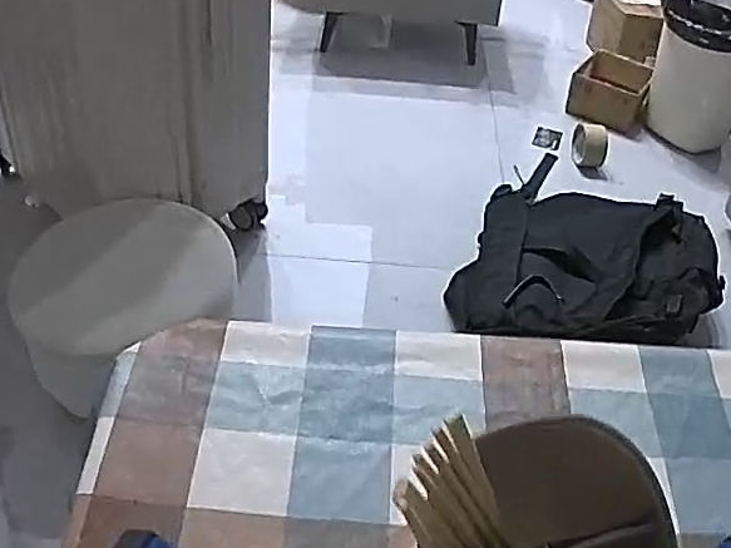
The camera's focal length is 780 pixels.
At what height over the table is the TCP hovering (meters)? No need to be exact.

About 0.29 meters

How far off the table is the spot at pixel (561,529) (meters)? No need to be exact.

About 0.14 meters

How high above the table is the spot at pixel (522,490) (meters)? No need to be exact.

About 0.15 meters

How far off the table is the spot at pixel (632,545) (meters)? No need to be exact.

About 0.14 meters

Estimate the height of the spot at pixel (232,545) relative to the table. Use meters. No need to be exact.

About 0.00 meters

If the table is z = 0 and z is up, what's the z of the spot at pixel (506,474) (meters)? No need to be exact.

About 0.16 meters

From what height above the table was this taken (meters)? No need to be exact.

About 0.40 meters

